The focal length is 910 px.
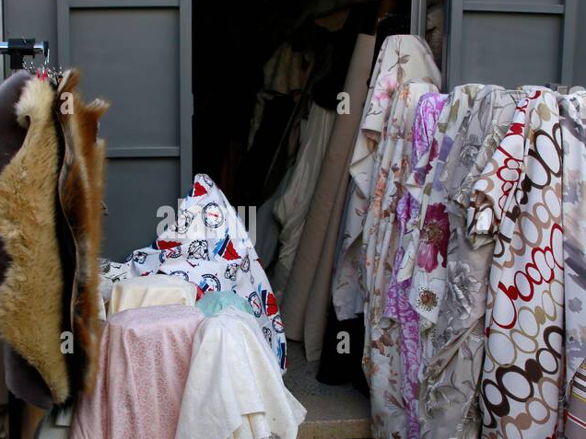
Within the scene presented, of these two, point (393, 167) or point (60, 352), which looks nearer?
point (60, 352)

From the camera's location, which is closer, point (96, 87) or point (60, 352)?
point (60, 352)

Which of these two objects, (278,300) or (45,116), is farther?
(278,300)

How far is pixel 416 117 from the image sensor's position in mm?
4375

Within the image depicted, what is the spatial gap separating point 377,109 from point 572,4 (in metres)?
1.15

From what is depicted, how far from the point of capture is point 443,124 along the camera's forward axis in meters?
4.21

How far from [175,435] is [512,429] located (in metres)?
1.35

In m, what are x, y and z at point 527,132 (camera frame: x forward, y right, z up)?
(3.78, 0.94, 0.35)

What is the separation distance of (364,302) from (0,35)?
7.19 ft

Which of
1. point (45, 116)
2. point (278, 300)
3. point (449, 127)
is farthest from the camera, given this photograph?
point (278, 300)

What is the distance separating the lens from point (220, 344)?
3395mm

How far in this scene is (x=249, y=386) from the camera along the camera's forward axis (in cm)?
336

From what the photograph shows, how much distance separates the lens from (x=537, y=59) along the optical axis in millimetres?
4932

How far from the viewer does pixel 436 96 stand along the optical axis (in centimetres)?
440

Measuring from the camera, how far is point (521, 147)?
3.75m

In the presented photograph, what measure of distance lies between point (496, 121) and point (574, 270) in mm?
685

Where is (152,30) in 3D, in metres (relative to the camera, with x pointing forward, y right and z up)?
(4.47, -0.69, 0.93)

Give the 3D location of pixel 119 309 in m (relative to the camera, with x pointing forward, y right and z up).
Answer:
(3.71, -0.72, -0.37)

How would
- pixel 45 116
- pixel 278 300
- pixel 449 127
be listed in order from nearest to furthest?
1. pixel 45 116
2. pixel 449 127
3. pixel 278 300

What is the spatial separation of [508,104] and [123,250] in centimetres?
195

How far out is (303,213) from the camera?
5.61 meters

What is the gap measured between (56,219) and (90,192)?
0.53 ft

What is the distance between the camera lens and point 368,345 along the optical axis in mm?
4380
